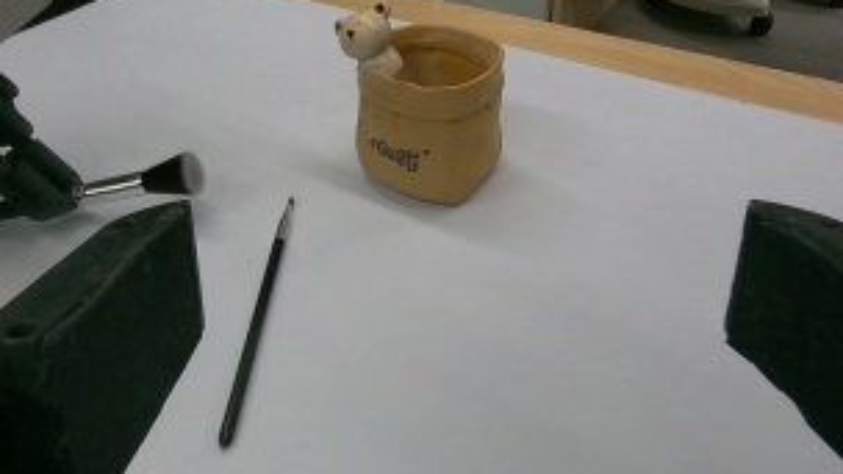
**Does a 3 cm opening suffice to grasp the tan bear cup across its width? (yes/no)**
no

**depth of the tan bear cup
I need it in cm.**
approximately 29.6 cm

